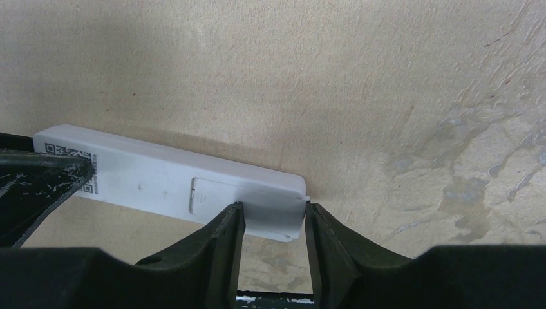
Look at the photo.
### So is the QR label at column 69, row 151 left of the fingers, or right of them?
left

### Give the along-axis distance from the fingertip plane to the QR label at column 69, row 151. (Unit: cm) No need to be exact. Just the number.
2

